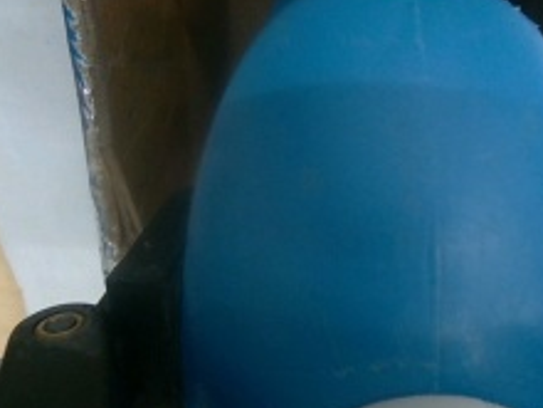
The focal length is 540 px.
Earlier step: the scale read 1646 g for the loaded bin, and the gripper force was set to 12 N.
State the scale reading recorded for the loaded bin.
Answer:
1646 g
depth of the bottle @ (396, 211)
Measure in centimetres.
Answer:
Roughly 6.5 cm
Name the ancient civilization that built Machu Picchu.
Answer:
The Inca civilization built Machu Picchu.
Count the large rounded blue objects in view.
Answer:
There is one large rounded blue object.
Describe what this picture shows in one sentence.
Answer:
A close-up shows a smooth, rounded blue plastic object, with a dark gripper-like part at the lower left and a brown item with a shiny, clear edge behind it.
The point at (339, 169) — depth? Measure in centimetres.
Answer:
Roughly 6.7 cm
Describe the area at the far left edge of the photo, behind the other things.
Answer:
It is a pale, whitish area with a hint of tan near the bottom.
